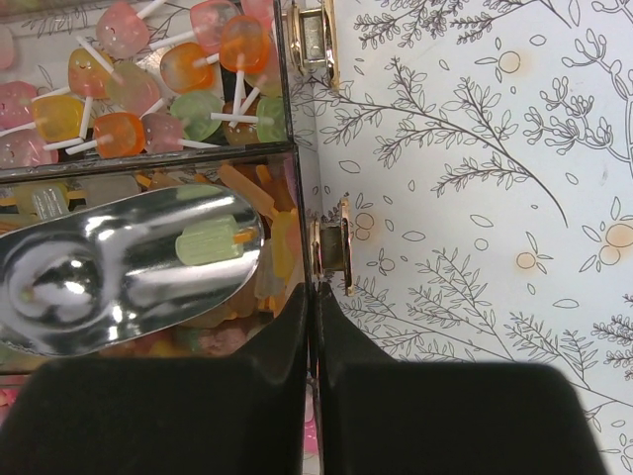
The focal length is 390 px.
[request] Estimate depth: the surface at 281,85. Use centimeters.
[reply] 16.8 cm.
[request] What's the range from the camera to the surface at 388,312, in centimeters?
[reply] 19.6 cm.
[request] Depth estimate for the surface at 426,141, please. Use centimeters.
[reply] 17.8 cm.
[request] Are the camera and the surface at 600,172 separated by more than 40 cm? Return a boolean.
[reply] False
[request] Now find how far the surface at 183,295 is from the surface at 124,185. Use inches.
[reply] 2.2 in.
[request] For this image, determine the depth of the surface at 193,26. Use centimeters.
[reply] 17.3 cm.
